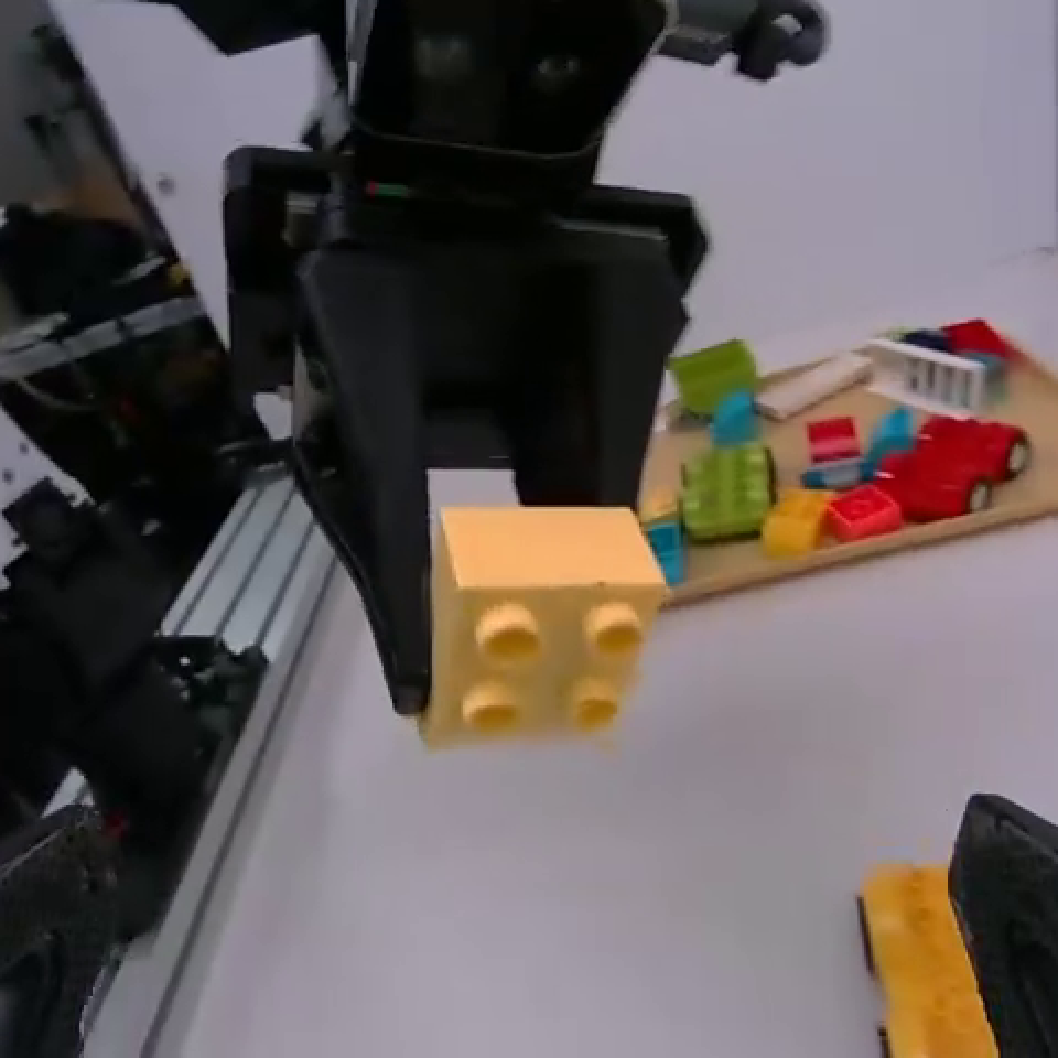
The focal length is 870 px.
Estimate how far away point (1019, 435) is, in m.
0.52
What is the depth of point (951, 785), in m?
0.37
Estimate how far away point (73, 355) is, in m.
1.68
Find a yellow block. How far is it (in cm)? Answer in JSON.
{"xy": [547, 578], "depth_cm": 12.3}
